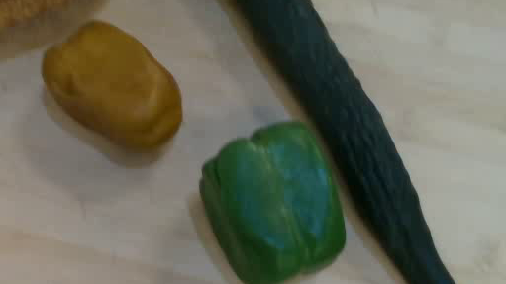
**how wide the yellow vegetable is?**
~0.058 m.

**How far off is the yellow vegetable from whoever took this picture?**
~0.348 m.

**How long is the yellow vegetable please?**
~0.083 m.

